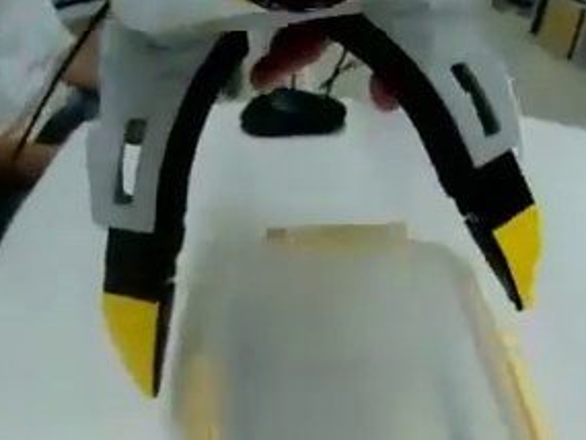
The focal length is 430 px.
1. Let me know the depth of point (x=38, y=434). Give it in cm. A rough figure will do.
Around 19 cm.
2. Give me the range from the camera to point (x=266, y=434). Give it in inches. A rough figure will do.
Around 7 in.
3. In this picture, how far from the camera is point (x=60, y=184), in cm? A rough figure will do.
Around 38 cm.
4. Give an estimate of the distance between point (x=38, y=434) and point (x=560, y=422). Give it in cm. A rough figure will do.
Around 28 cm.
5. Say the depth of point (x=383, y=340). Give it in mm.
Around 225 mm.
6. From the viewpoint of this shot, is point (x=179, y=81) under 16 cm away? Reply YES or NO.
YES.
